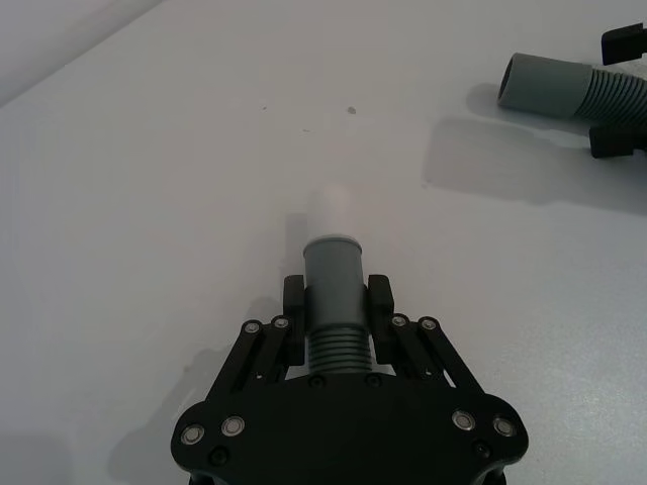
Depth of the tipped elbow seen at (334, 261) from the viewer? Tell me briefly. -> The tipped elbow seen at (334, 261) is at a depth of 158 millimetres.
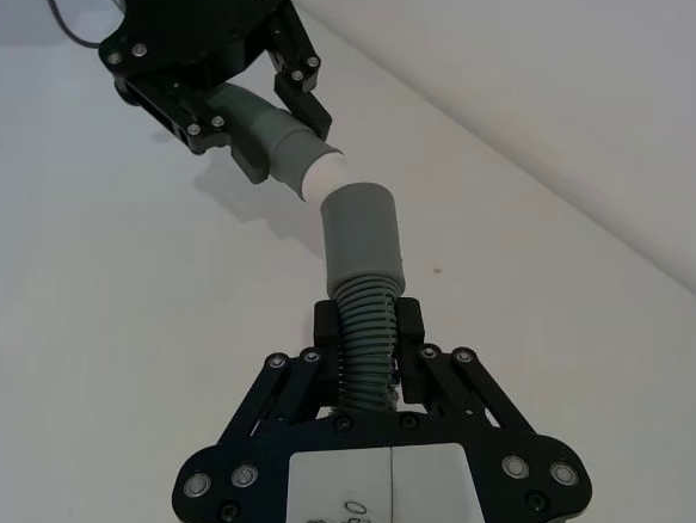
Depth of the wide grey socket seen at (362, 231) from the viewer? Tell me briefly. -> The wide grey socket seen at (362, 231) is at a depth of 167 millimetres.
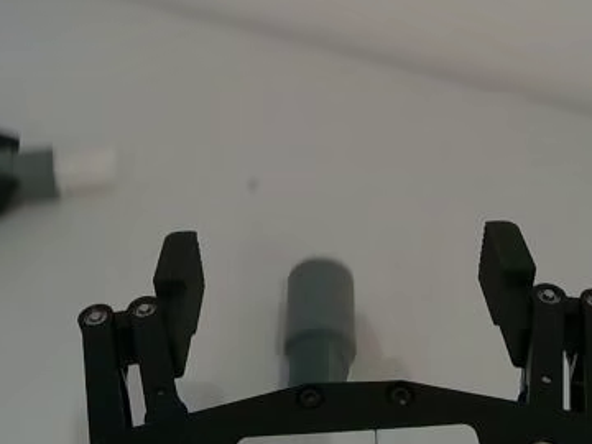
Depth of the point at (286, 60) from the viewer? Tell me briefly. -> The point at (286, 60) is at a depth of 393 millimetres.
